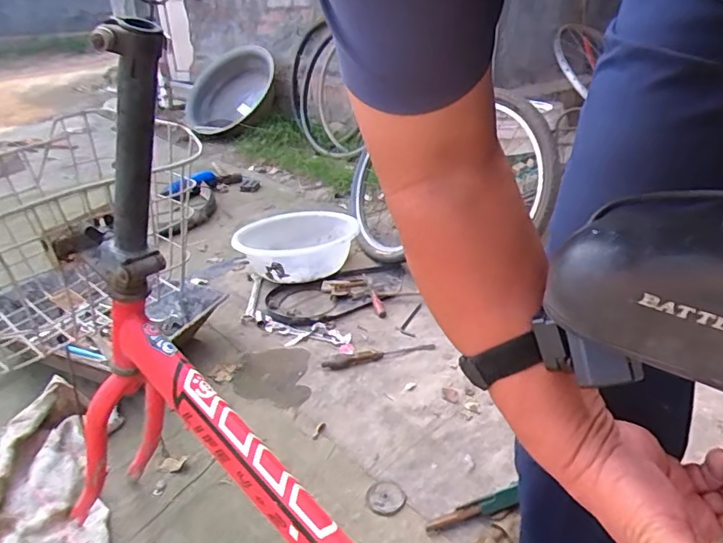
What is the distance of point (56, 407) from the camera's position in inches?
34.65

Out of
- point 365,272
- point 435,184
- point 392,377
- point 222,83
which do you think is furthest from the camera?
point 222,83

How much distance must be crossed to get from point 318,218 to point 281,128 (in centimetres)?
90.2

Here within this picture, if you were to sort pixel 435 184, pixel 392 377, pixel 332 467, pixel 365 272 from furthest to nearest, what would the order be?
1. pixel 365 272
2. pixel 392 377
3. pixel 332 467
4. pixel 435 184

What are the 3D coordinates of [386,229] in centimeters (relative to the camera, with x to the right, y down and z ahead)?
(7.4, -12.6, 158.6)

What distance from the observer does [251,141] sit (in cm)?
224.8

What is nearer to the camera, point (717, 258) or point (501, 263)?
point (717, 258)

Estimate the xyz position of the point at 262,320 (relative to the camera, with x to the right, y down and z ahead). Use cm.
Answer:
(-22.5, 11.1, 121.4)

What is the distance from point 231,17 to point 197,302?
180.3 centimetres

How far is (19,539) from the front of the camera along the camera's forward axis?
713mm

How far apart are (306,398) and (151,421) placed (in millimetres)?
349

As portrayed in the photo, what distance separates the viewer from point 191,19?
242.4 centimetres

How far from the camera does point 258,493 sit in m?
0.504

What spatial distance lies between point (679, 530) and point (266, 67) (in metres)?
2.731

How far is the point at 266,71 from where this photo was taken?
8.835 feet

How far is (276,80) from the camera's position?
234.0cm

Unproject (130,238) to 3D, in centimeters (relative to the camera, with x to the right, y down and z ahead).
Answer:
(-22.0, -3.1, 50.7)

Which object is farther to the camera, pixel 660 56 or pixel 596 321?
pixel 660 56

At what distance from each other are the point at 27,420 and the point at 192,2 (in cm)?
217.1

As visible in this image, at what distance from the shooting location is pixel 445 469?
32.94 inches

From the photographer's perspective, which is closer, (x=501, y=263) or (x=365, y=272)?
(x=501, y=263)

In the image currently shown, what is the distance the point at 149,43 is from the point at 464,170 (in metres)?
0.275

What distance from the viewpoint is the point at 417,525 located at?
2.481 ft
